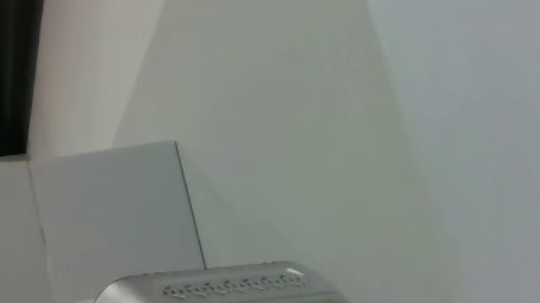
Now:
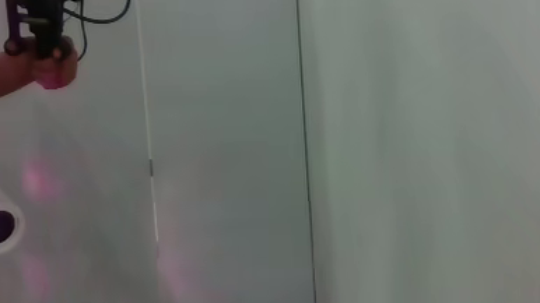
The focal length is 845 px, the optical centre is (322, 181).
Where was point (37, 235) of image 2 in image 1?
out of view
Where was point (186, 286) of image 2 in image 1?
out of view
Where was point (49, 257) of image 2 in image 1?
out of view
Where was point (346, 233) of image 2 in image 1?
out of view
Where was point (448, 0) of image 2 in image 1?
[351, 284]
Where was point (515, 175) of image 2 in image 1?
out of view
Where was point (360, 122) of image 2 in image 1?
out of view
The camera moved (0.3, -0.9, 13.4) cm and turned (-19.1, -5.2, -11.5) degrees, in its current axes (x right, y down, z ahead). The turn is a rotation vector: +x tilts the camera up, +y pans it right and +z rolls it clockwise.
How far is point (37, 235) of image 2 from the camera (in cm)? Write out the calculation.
In image 1: out of view, so can't triangulate
Estimated depth ≈ 191.4 cm
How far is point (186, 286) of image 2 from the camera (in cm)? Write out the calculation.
In image 1: out of view, so can't triangulate
Estimated depth ≈ 197.7 cm
